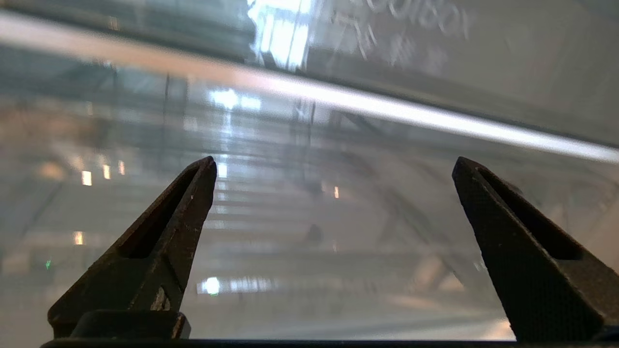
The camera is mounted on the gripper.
Could you tell me how far apart the surface at [143, 290] and the surface at [514, 279] really are?
9.2 cm.

What's the camera depth reading for the surface at [582, 293]?
6.4 cm.

So how far away from us is the surface at [117, 269] in this picture?
6.8 cm.

